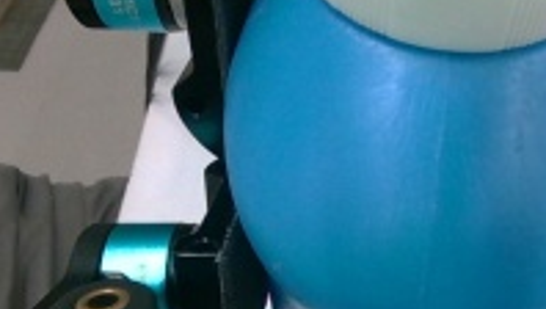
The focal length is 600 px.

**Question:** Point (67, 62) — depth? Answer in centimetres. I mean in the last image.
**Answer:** 144.6 centimeters

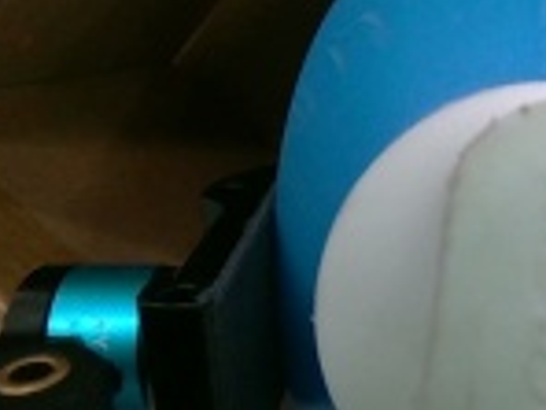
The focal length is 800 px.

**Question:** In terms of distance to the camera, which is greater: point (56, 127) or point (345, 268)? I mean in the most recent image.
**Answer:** point (56, 127)

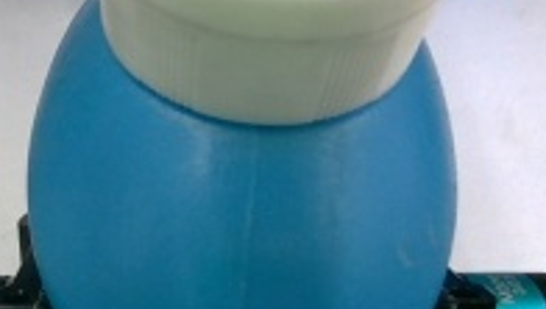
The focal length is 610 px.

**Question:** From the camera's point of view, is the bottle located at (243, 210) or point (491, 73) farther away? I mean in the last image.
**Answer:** point (491, 73)

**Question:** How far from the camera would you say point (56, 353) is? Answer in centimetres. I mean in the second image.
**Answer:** 7.8 centimeters

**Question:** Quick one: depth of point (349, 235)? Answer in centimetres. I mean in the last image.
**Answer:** 5.9 centimeters

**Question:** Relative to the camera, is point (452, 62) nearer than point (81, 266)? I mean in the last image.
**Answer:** no

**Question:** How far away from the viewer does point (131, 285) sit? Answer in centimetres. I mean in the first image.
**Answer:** 7.2 centimeters

